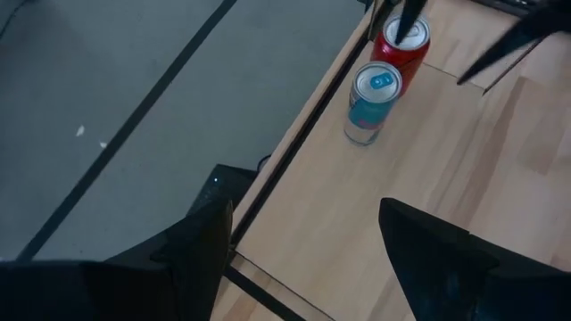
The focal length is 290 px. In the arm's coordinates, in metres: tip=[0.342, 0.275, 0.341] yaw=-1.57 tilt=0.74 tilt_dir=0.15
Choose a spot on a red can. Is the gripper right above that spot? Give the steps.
Red can: pixel (405, 54)
Where the gripper would land: (326, 259)
Gap right in the image ≈ 0.106 m
Gap up in the image ≈ 0.222 m
Image right, in the arm's axes = (cos(yaw), sin(yaw)) = (cos(-1.57), sin(-1.57)) = (0.001, -1.000)
Image up, in the arm's axes = (-sin(yaw), cos(yaw)) = (1.000, 0.001)
Move = gap right · image right + gap up · image up = 0.106 · (0.001, -1.000) + 0.222 · (1.000, 0.001) = (0.222, -0.106) m
Target = tip + move = (0.342, 0.275) + (0.222, -0.106) = (0.564, 0.169) m
Length of the move = √(0.222² + (-0.106)²) = 0.246 m
Lined up (within 0.02 m)? 0.246 ≥ 0.02, so no
